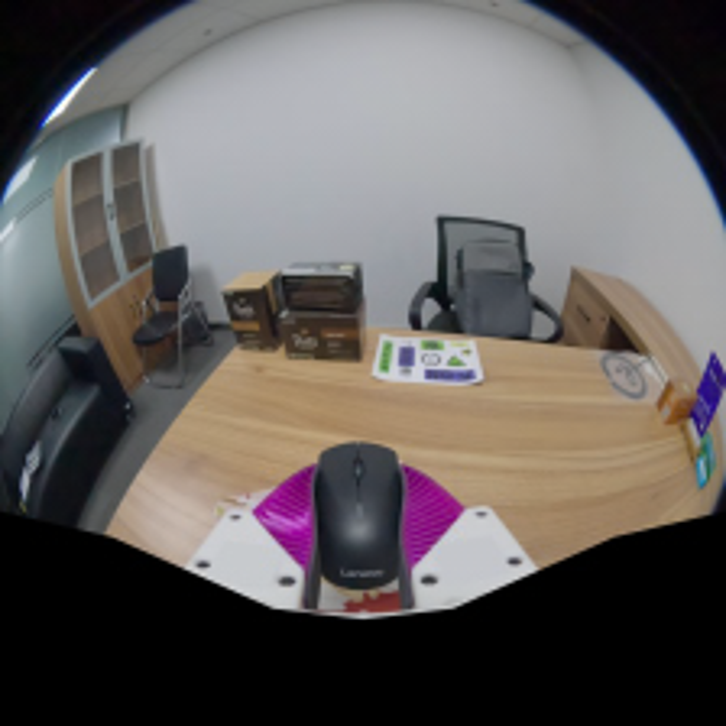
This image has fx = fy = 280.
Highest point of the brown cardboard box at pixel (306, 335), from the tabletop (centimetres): 9.2
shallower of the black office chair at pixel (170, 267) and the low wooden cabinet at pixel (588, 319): low wooden cabinet
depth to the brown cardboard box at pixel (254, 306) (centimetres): 51.4
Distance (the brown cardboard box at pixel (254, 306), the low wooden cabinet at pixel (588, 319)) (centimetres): 127.0
